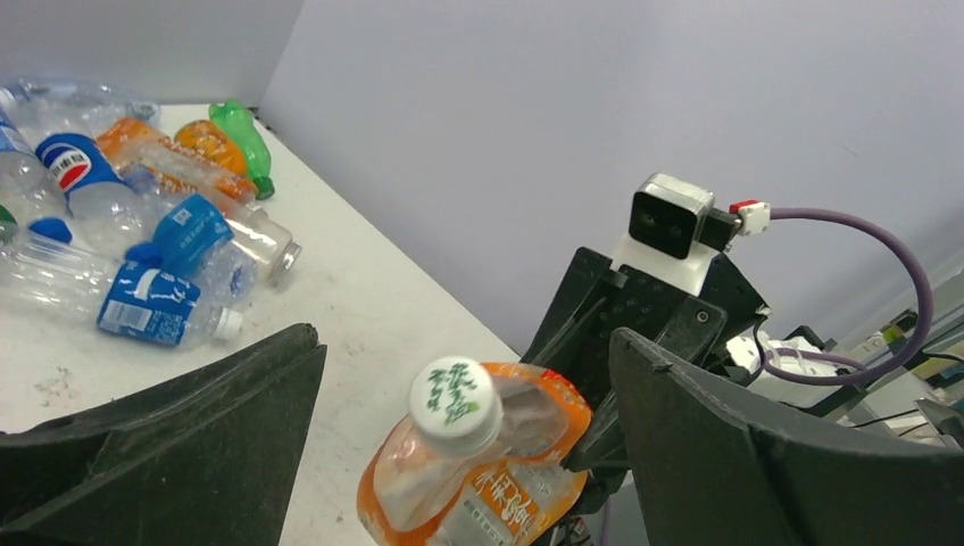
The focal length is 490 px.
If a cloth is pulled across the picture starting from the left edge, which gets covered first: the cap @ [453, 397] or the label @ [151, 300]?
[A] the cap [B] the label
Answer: [B]
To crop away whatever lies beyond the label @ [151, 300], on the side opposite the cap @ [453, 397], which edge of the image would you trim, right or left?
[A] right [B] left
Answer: [B]
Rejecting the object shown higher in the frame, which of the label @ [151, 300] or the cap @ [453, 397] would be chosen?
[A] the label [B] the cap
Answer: [B]
